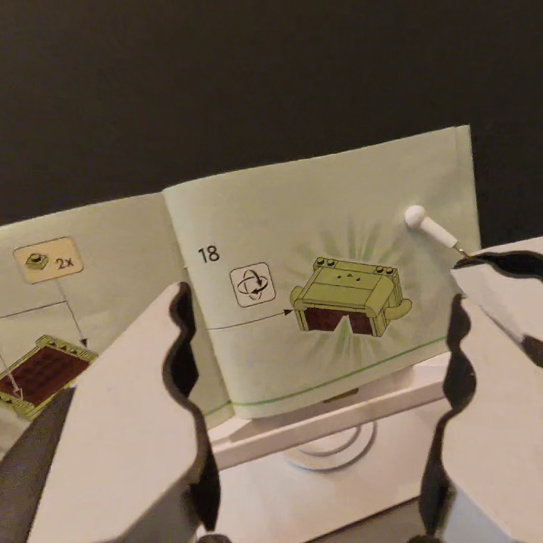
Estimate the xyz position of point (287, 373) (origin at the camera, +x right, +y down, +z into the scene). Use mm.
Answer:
(9, 48, 177)

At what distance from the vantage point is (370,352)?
18.4 cm

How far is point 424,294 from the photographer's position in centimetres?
18.9

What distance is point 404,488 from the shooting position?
0.876 ft

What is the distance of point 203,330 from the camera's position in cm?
18.1

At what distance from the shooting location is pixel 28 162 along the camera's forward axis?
174 millimetres

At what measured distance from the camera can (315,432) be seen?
17.3 cm

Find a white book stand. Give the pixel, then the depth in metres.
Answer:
(312, 490), 0.283 metres

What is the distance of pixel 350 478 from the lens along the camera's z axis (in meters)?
0.28

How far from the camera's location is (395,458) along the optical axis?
28.8cm

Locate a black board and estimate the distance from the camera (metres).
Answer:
[312,1], 0.173 metres

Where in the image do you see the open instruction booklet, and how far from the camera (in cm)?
(328,233), 18.1 cm

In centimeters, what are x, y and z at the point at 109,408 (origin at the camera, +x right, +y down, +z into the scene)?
(-3.2, 3.0, 8.6)
